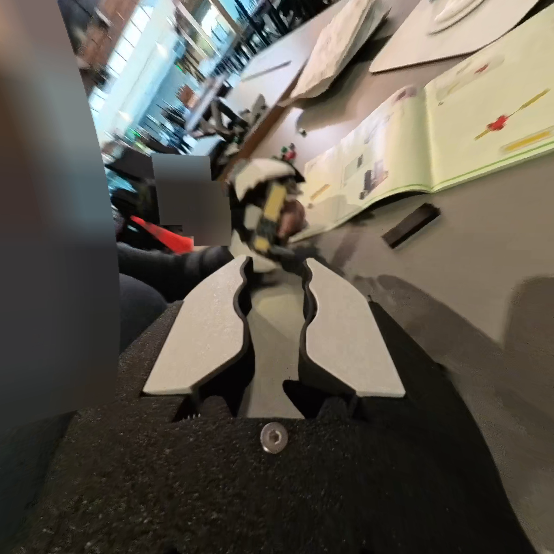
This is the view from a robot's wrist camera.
[INFO] direct distance the spot at [165, 423]–the open instruction booklet at [449, 135]: 32.2 centimetres
[INFO] the open instruction booklet at [449, 135] camera distance: 23.4 centimetres
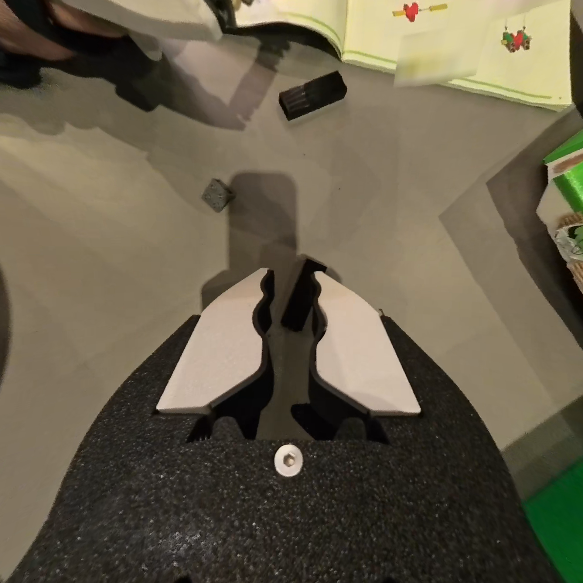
[INFO] direct distance the small dark grey brick at [217, 199]–the long black brick at [312, 94]: 10.2 centimetres
[INFO] the small dark grey brick at [217, 199] camera distance: 16.7 centimetres
